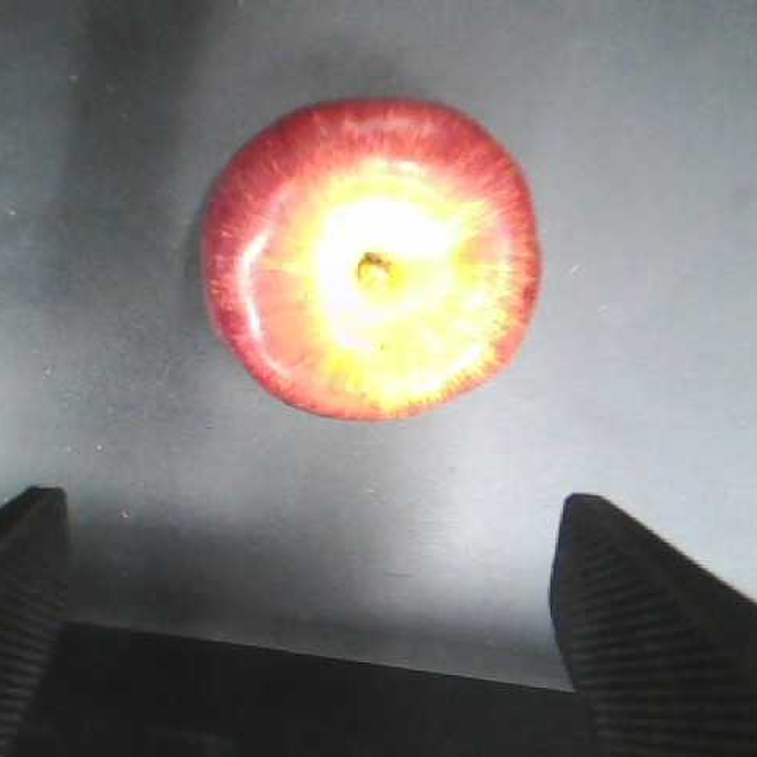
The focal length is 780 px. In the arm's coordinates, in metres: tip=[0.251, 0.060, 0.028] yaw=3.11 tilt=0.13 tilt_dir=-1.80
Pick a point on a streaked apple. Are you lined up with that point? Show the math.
Streaked apple: pixel (371, 261)
Spot straight below the gripper: (314, 427)
Offset right in the picture ≈ 0.010 m
Offset up in the picture ≈ 0.038 m
Picture right, in the arm's axes = (cos(yaw), sin(yaw)) = (cos(3.11), sin(3.11)) = (-1.000, 0.032)
Picture up, in the arm's axes = (-sin(yaw), cos(yaw)) = (-0.032, -1.000)
Move = offset right × picture right + offset up × picture up = 0.010 × (-1.000, 0.032) + 0.038 × (-0.032, -1.000) = (-0.011, -0.038) m
Goal = tip + move = (0.251, 0.060) + (-0.011, -0.038) = (0.240, 0.022) m
Length of the move = √((-0.011)² + (-0.038)²) = 0.040 m
Lined up (within 0.02 m)? 0.040 ≥ 0.02, so no
